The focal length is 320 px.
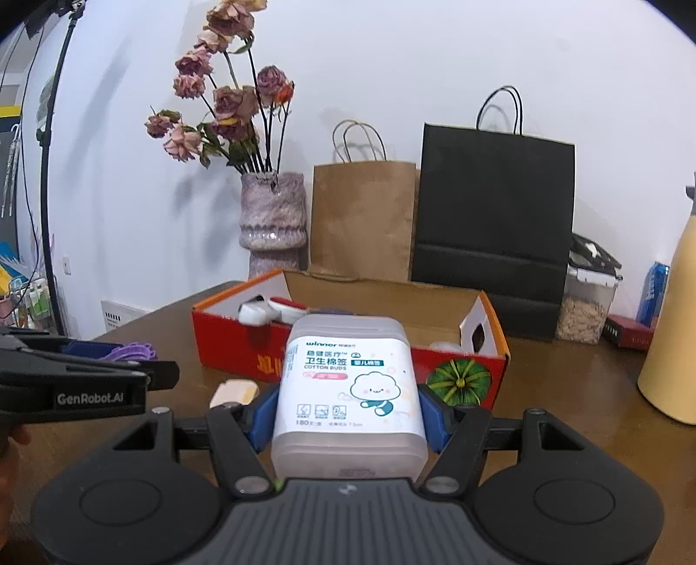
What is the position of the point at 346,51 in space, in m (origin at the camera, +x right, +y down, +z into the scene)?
(-0.005, -0.542, 0.504)

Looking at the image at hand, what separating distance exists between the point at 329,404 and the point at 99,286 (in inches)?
52.85

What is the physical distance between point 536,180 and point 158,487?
526 millimetres

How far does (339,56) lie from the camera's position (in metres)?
0.512

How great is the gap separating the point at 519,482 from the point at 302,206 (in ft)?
1.971

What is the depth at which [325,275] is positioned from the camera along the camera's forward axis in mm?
510

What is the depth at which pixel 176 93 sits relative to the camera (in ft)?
1.519

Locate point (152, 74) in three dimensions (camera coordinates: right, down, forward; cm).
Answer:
(-61.1, -74.7, 65.2)

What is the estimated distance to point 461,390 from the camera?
268 millimetres

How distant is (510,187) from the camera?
1.365 ft

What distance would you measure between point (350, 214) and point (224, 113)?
0.937 ft

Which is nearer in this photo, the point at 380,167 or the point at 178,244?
the point at 380,167

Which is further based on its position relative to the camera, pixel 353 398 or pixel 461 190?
pixel 461 190

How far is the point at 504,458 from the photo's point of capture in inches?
8.74

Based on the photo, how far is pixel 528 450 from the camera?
0.065m

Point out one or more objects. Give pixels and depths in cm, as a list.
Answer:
- cream block (235, 391): 24.3 cm
- grain jar (587, 299): 42.5 cm
- red box (460, 373): 26.2 cm
- white cotton-bud box (348, 383): 12.2 cm

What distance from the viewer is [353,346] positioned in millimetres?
140

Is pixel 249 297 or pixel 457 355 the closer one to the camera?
pixel 457 355
